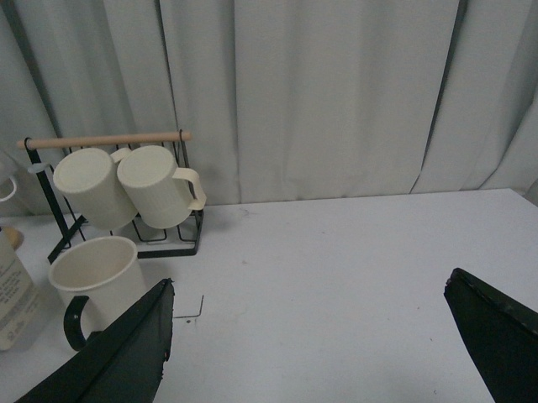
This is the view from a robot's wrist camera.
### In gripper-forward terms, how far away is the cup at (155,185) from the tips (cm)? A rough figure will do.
30 centimeters

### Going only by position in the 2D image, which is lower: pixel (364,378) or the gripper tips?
pixel (364,378)

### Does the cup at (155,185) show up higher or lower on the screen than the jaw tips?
higher

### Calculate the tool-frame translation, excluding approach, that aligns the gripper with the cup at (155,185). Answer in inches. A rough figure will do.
6 inches to the left; 5 inches down

